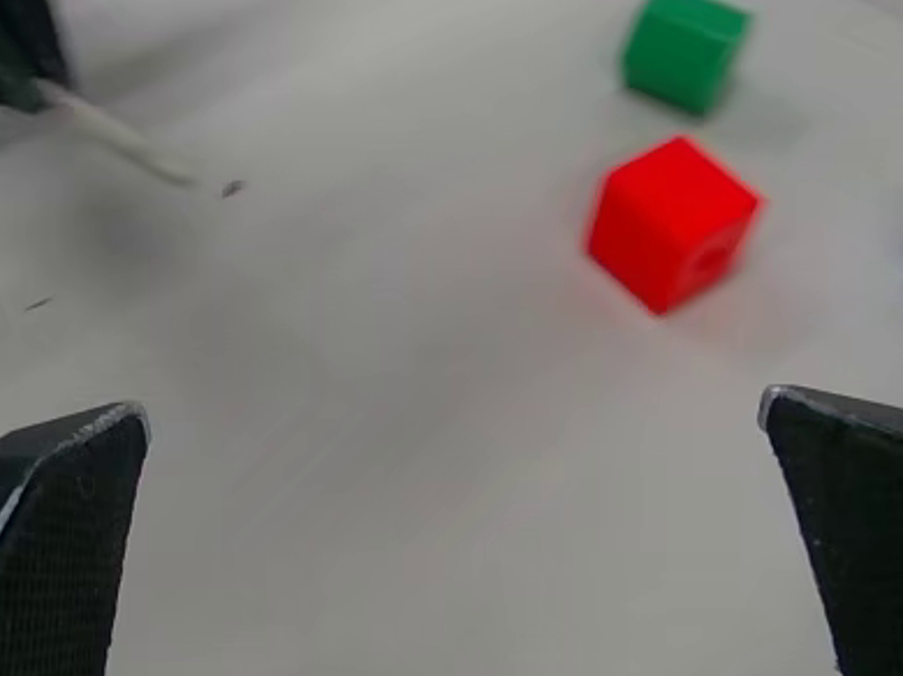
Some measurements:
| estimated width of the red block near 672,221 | 3.9 centimeters. |
